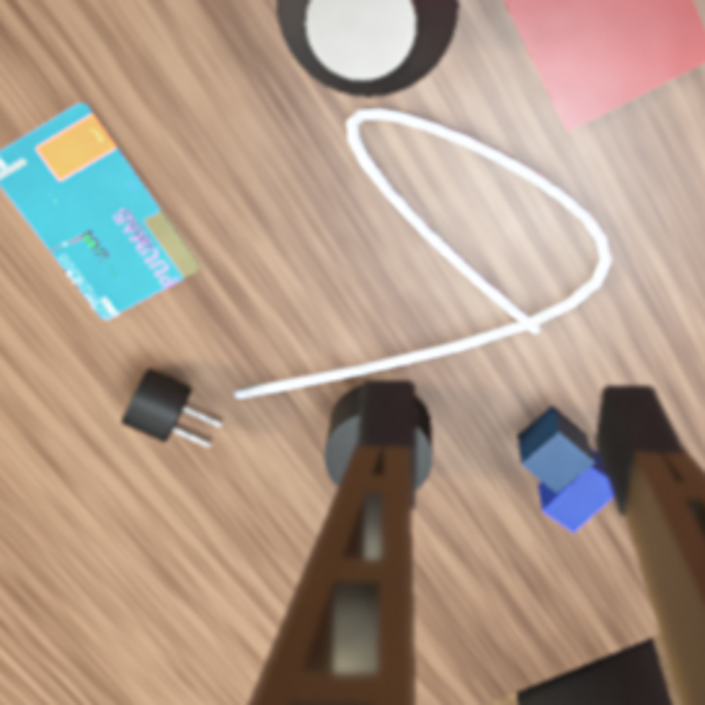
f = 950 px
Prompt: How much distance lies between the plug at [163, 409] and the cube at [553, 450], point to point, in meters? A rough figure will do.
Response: I'd say 0.18 m.

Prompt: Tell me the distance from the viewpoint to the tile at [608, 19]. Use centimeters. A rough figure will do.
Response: Around 36 cm.

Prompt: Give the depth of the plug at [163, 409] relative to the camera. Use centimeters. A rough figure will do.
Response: 43 cm.

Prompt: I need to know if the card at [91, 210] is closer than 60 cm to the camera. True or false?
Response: True.

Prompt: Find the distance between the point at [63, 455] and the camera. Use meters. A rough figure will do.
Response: Its depth is about 0.48 m.

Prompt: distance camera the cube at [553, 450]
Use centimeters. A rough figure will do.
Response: Roughly 43 cm.

